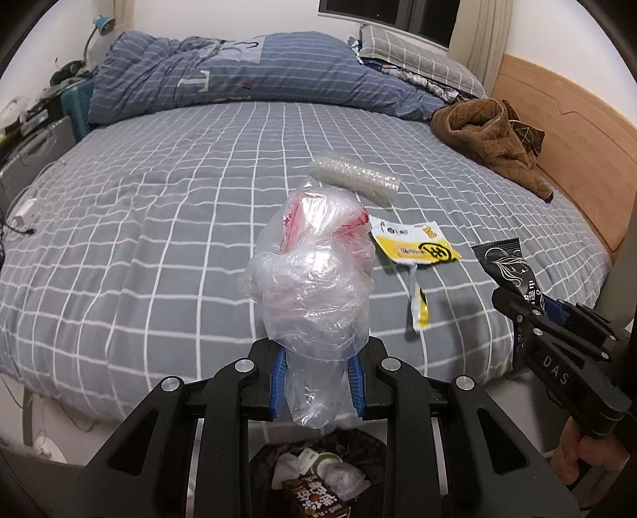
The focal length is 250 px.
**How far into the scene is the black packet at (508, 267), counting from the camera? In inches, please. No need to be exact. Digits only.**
6

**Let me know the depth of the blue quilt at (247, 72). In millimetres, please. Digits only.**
642

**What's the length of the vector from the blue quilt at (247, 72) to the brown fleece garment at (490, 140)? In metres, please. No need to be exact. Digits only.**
0.84

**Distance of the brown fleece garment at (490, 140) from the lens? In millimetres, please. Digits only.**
547

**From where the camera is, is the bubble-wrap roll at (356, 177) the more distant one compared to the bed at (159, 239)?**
Yes

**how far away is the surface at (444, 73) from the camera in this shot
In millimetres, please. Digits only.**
726

